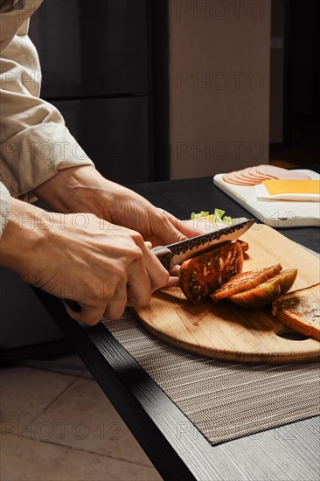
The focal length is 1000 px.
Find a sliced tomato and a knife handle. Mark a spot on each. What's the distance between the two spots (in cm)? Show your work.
Sliced tomato: pixel (245, 282), depth: about 109.7 cm
Knife handle: pixel (156, 251), depth: about 111.8 cm
Difference in the image plane: about 10.4 cm
Depth difference = 111.8 - 109.7 = 2.1 cm
Total distance = sqrt(difference in the image plane^2 + depth difference^2) = sqrt(10.4^2 + 2.1^2) = 10.6 cm
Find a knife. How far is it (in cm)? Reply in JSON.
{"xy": [191, 248], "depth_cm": 114.6}
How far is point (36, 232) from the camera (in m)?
1.01
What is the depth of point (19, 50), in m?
1.31
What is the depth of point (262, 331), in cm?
106.0
